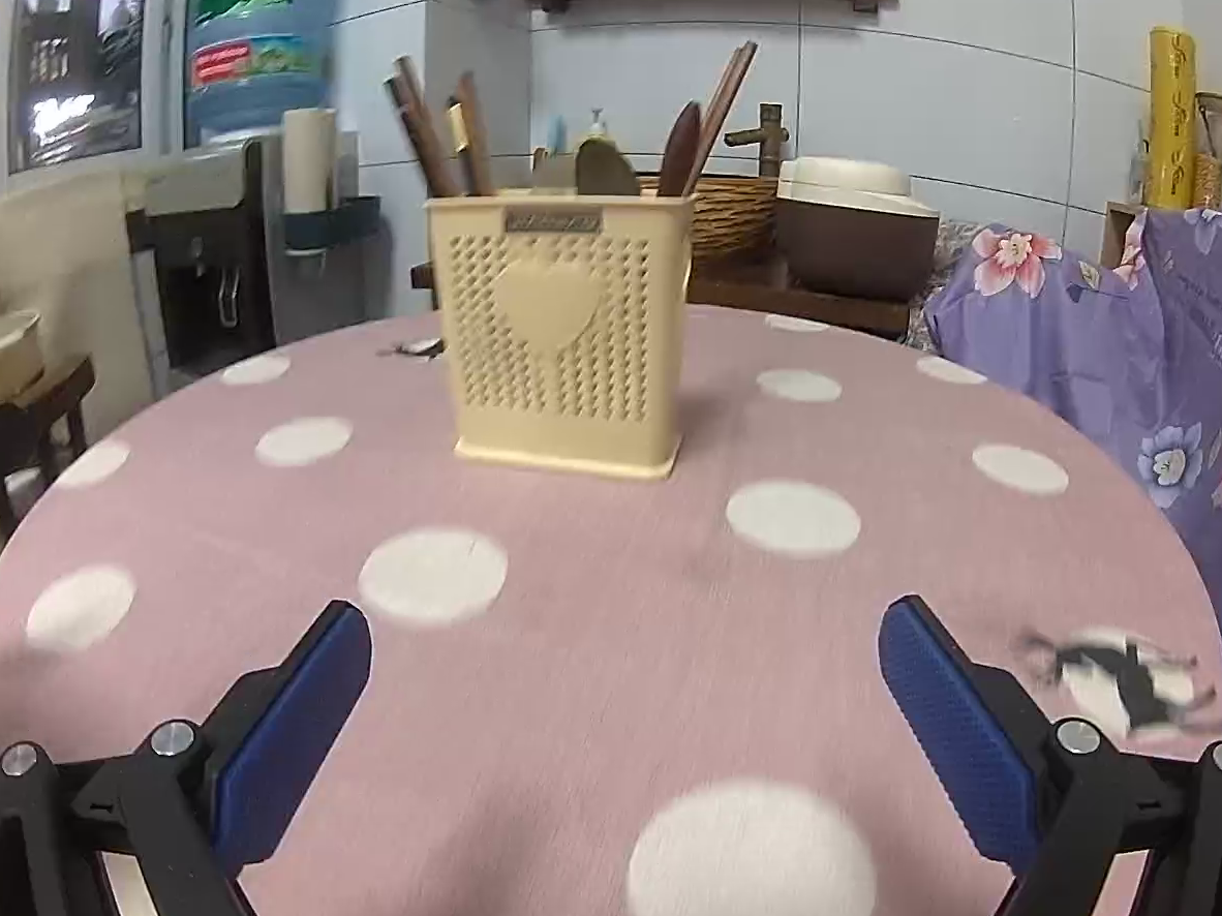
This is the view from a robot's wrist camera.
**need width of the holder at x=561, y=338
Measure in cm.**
About 13.6 cm, judging by the image.

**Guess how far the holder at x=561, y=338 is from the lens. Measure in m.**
Roughly 0.334 m.

